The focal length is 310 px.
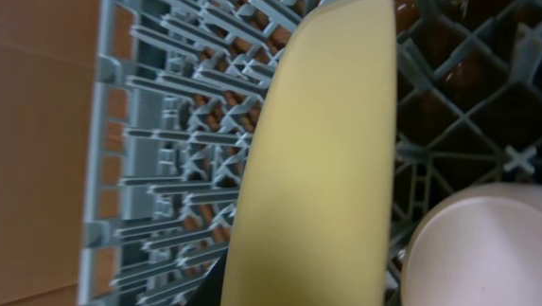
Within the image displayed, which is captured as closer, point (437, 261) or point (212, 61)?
point (437, 261)

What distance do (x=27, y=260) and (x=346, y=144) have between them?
1.900 ft

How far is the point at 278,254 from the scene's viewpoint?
0.225ft

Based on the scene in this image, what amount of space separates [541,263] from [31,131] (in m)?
0.579

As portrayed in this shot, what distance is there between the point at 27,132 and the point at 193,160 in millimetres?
290

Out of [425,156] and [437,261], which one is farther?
[425,156]

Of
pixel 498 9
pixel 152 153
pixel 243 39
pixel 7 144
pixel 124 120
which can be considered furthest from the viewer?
pixel 7 144

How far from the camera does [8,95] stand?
0.427 m

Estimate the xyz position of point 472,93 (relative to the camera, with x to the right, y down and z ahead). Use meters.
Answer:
(0.139, -0.041, 0.215)

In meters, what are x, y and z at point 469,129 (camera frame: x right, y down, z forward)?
(0.137, -0.016, 0.214)

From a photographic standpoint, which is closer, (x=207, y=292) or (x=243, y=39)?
(x=207, y=292)

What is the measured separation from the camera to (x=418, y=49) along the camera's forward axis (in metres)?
0.234

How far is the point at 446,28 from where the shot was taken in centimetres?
22.6

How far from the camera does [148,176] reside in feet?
1.268

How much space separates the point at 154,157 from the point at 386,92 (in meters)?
0.370

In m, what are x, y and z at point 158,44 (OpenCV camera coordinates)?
(-0.130, -0.126, 0.351)

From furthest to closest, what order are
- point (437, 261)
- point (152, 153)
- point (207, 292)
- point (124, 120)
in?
point (152, 153) → point (124, 120) → point (437, 261) → point (207, 292)

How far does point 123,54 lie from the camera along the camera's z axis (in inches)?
14.28

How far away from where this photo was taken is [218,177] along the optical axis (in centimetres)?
34.1

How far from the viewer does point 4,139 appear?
42.6cm

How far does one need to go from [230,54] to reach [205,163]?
0.126 meters

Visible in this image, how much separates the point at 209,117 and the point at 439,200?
24.7cm

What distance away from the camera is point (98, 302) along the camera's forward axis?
13.86 inches
